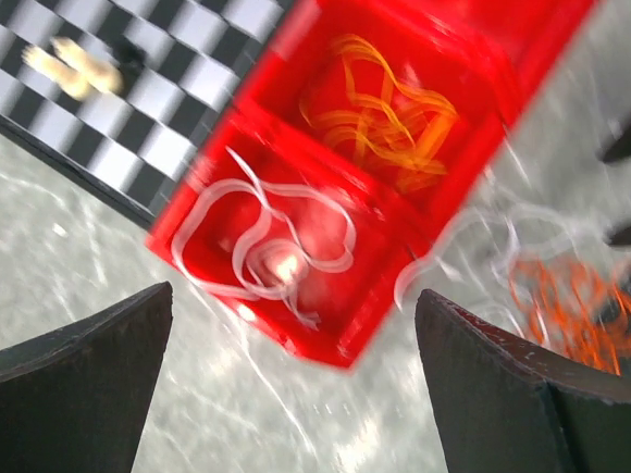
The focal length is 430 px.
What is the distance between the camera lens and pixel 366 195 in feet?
0.963

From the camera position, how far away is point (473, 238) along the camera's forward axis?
359 mm

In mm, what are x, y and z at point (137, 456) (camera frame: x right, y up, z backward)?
(-163, -201, -380)

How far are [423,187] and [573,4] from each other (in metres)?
0.170

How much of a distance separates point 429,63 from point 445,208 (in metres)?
0.109

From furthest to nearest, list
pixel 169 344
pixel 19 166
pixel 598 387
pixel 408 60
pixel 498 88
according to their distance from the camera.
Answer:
pixel 19 166 → pixel 169 344 → pixel 408 60 → pixel 498 88 → pixel 598 387

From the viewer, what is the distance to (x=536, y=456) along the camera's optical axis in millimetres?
69

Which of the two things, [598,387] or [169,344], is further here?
[169,344]

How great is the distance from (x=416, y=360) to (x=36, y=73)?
43.0cm

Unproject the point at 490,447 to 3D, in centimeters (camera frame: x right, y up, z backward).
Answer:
(3.6, -4.4, -8.6)

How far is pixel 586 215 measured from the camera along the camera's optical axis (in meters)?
0.351

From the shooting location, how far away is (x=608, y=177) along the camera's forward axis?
351 mm

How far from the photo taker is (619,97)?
35.4cm

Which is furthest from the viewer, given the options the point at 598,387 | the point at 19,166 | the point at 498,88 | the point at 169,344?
the point at 19,166

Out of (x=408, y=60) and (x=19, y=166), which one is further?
(x=19, y=166)

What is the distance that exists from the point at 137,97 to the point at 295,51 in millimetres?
158

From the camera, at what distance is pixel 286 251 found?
37.0cm

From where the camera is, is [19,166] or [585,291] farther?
[19,166]

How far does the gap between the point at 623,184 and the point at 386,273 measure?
21.2cm

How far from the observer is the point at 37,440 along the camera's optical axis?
75 mm

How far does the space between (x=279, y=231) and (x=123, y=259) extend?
151 mm

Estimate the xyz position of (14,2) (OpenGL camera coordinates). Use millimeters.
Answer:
(-283, 220, -398)

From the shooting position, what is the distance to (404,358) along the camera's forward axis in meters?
0.360
